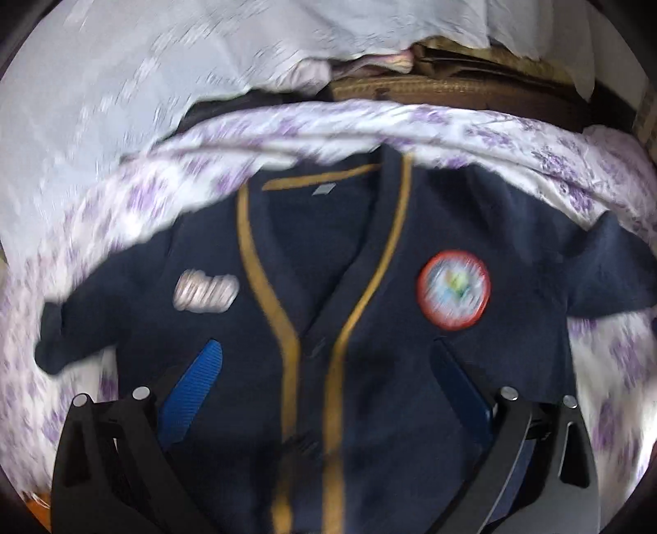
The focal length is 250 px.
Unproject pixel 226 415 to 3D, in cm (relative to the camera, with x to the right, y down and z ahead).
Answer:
(-5.8, 8.6, 12.2)

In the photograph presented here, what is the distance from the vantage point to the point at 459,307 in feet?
0.459

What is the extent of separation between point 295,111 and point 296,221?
0.162 meters

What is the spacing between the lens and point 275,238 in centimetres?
19.9

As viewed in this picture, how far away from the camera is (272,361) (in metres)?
0.138

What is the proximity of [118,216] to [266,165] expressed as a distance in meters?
0.222

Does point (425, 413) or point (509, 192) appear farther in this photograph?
point (509, 192)

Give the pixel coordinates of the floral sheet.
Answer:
(575, 173)

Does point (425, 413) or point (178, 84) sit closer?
point (425, 413)

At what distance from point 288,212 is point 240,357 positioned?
12.4cm

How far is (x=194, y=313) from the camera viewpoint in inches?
6.65

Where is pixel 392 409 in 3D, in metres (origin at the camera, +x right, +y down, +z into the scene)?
(0.035, 0.072, 0.112)

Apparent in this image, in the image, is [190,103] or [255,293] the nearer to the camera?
[255,293]

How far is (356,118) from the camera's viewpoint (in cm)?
22.5

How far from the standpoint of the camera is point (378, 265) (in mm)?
167

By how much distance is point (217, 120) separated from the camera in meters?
0.320

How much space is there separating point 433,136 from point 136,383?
333 millimetres

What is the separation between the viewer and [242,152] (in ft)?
0.868
